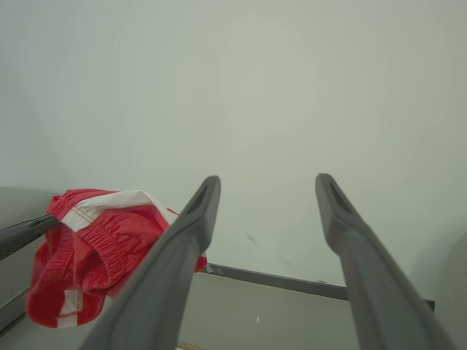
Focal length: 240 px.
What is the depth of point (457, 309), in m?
0.333
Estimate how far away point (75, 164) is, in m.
0.871
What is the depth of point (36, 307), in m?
0.215
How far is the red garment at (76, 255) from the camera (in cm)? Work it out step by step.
Physical size: about 14.6 cm
Endpoints: (29, 317), (127, 191)
Apparent size = sqrt((127 - 29)^2 + (317 - 191)^2) = 160 px
Depth = focal length * physical size / apparent size = 240 * 14.6 / 160 = 21.9 cm
